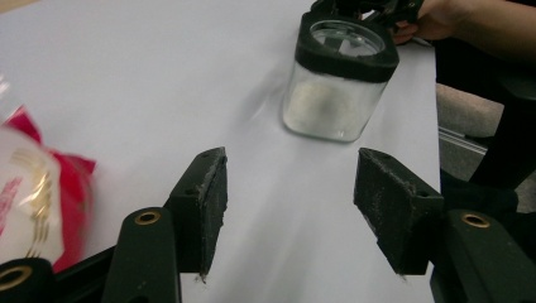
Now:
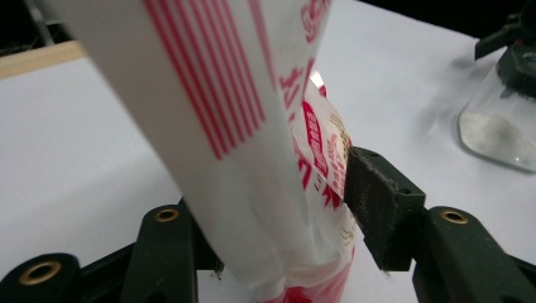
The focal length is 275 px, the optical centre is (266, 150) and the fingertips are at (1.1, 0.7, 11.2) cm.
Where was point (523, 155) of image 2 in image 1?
[342, 125]
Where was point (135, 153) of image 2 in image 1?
out of view
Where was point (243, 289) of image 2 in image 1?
out of view
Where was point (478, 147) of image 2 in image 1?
[298, 125]
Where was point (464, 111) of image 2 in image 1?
[289, 86]
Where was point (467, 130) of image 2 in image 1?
[290, 107]
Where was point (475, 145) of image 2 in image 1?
[296, 124]
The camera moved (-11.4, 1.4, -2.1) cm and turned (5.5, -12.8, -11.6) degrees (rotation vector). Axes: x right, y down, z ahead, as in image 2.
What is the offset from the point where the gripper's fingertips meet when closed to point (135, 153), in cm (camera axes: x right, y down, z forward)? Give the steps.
Same point in image 1: out of view, so can't triangulate
Estimated depth ≈ 21.2 cm
Right of the camera = (x - centre x) * depth / focal length = (135 - 266) * 21.2 / 275 = -10.1 cm
Down from the camera = (y - centre y) * depth / focal length = (153 - 150) * 21.2 / 275 = 0.2 cm
Offset = (right, down, depth) - fingertips = (-10.1, 0.2, 21.2) - (1.1, 0.7, 11.2) = (-11.2, -0.5, 10.0) cm
Between the fingers? no
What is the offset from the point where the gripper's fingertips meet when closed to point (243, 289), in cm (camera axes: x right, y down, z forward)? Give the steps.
Same point in image 1: out of view, so can't triangulate
Estimated depth ≈ 14.9 cm
Right of the camera = (x - centre x) * depth / focal length = (243 - 266) * 14.9 / 275 = -1.2 cm
Down from the camera = (y - centre y) * depth / focal length = (289 - 150) * 14.9 / 275 = 7.5 cm
Offset = (right, down, depth) - fingertips = (-1.2, 7.5, 14.9) - (1.1, 0.7, 11.2) = (-2.3, 6.8, 3.7) cm
Between the fingers? no
